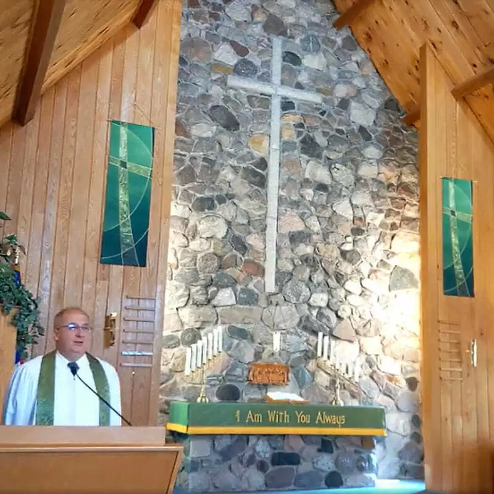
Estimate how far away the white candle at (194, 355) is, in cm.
589.8
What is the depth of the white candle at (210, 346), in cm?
598.0
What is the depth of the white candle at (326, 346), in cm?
640.2
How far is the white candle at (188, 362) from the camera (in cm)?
584.0
